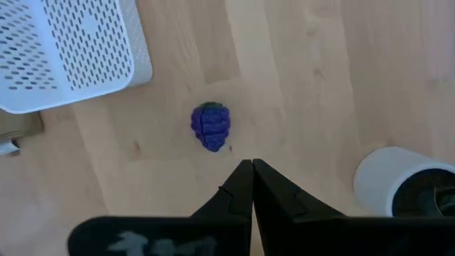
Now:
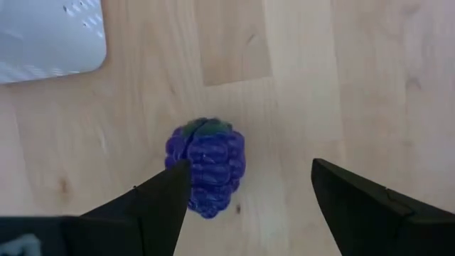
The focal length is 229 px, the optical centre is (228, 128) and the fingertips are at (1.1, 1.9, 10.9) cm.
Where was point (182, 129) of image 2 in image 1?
[197, 108]
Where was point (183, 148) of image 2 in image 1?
[199, 117]
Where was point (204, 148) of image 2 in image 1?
[209, 116]
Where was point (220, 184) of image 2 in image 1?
[219, 132]
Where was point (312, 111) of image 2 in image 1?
[265, 92]
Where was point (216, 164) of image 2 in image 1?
[215, 123]
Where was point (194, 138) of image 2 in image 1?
[204, 111]
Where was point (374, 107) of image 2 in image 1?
[298, 87]
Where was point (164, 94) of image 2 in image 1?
[185, 91]
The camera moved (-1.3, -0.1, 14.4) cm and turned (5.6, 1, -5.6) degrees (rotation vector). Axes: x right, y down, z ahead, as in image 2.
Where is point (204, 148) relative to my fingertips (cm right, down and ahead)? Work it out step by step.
In image 1: (209, 116)
Lens distortion: small
Corrected for the turn = (209, 116) rotated by (-5.6, -1, 5.6) degrees = (205, 136)
Disparity in y = 136 − 148 = -12 px
Pixels from centre = 136 − 128 = 8 px
Depth = (focal length × move down − pixels from centre × move ahead) / disparity = (229 × (-0.1) − 8 × 14.4) / (-12) = (-22.9 − 115.2) / (-12) = -138.1 / (-12) = 11.5 cm
Right of the camera = (x − centre x) × depth / focal length = (204 − 228) × 11.5 / 229 = -1.2 cm
Down from the camera = (y − centre y) × depth / focal length = (148 − 128) × 11.5 / 229 = 1.0 cm
Offset = (right, down, depth) − fingertips = (-1.2, 1.0, 11.5) − (1.1, 1.9, 10.9) = (-2.3, -0.9, 0.6) cm
If I closed now, would that point be between the fingertips? maybe
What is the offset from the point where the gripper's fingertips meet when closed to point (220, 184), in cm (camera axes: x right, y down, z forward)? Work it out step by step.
In image 1: (219, 132)
Lens distortion: small
Corrected for the turn = (219, 132) rotated by (-5.6, -1, 5.6) degrees = (213, 153)
Disparity in y = 153 − 184 = -31 px
Pixels from centre = 153 − 128 = 25 px
Depth = (focal length × move down − pixels from centre × move ahead) / disparity = (229 × (-0.1) − 25 × 14.4) / (-31) = (-22.9 − 360) / (-31) = -382.9 / (-31) = 12.4 cm
Right of the camera = (x − centre x) × depth / focal length = (220 − 228) × 12.4 / 229 = -0.4 cm
Down from the camera = (y − centre y) × depth / focal length = (184 − 128) × 12.4 / 229 = 3.0 cm
Offset = (right, down, depth) − fingertips = (-0.4, 3.0, 12.4) − (1.1, 1.9, 10.9) = (-1.5, 1.1, 1.5) cm
If I closed now, would that point be between the fingertips? maybe
